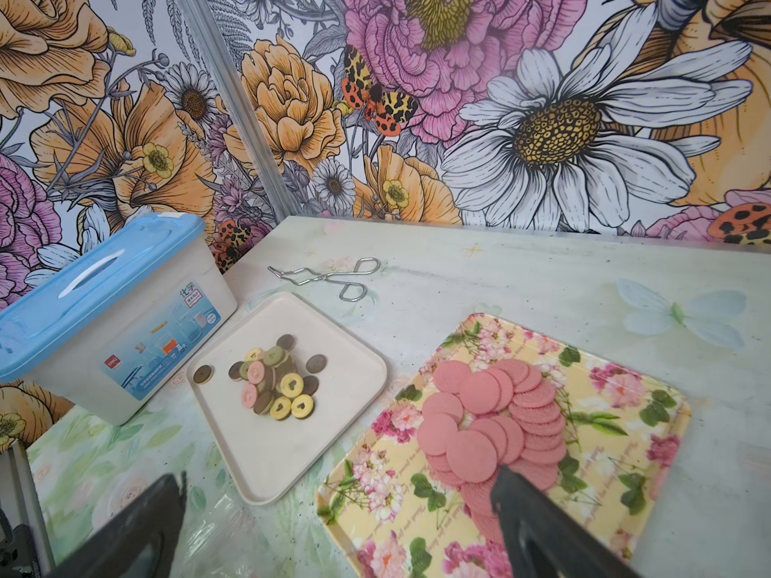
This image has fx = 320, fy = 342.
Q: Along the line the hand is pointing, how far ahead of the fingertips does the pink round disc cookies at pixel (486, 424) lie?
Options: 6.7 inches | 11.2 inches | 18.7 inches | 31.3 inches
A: 6.7 inches
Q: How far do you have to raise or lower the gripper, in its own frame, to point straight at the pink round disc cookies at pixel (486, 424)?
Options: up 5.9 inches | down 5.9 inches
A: down 5.9 inches
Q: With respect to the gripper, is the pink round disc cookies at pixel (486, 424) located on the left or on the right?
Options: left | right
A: right
